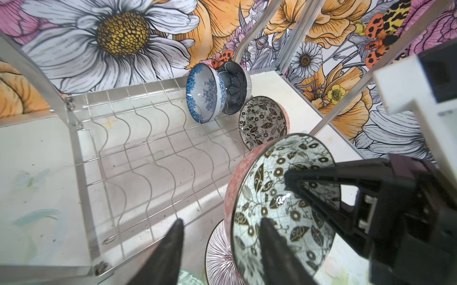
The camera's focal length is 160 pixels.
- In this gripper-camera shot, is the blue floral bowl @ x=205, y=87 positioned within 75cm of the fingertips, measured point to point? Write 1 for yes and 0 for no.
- 1
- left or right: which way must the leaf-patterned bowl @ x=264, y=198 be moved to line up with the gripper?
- left
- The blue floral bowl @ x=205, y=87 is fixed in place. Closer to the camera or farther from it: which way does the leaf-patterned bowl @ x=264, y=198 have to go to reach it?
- farther
